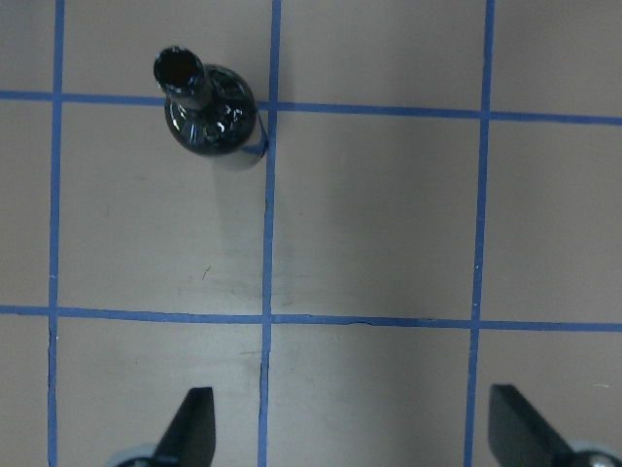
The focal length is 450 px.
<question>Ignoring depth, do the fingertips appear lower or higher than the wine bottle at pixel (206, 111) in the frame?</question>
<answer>In the frame, the fingertips appear lower than the wine bottle at pixel (206, 111).</answer>
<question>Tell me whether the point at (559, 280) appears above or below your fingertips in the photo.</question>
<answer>In the photo, the point at (559, 280) is above the fingertips.</answer>
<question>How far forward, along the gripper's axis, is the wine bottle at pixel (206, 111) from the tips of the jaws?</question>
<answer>About 16.8 cm.</answer>
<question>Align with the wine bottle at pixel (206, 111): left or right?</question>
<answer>It's left for the wine bottle at pixel (206, 111).</answer>
